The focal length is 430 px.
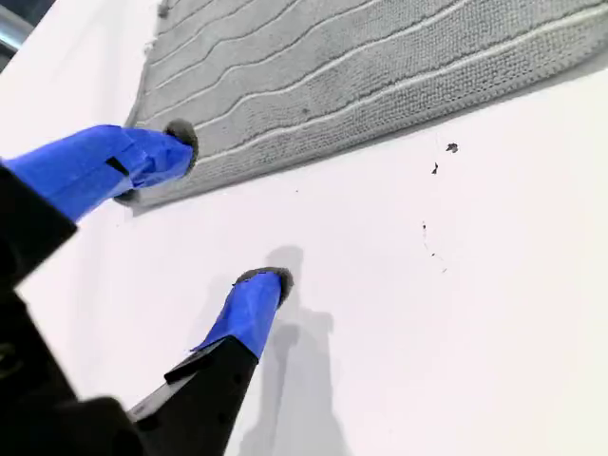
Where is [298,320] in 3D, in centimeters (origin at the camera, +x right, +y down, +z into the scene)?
(-0.3, 3.3, 15.3)

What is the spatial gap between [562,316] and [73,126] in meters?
0.360

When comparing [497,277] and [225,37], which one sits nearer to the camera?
[497,277]

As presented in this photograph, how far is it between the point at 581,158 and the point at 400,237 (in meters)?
0.054

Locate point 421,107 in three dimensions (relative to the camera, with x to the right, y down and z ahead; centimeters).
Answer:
(3.9, -4.1, 14.9)

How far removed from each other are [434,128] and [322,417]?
0.101 metres

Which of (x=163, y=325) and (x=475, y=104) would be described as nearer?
(x=475, y=104)

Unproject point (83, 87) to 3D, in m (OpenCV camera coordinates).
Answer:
(-0.189, -0.118, 0.363)

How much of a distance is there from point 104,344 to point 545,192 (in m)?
0.205

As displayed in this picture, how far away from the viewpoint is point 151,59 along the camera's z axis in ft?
0.959

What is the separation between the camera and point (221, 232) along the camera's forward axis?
7.55 inches

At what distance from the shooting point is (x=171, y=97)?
25.8 centimetres

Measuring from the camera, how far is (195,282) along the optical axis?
19.0cm

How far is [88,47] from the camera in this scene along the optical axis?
1.272 feet

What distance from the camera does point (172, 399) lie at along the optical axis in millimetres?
81

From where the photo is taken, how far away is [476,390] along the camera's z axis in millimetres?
113

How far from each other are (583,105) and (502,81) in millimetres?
25

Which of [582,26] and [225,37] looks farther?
[225,37]

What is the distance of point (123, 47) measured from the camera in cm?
33.5

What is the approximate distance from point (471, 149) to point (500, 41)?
3.5cm

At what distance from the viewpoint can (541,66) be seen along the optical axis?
5.01 inches
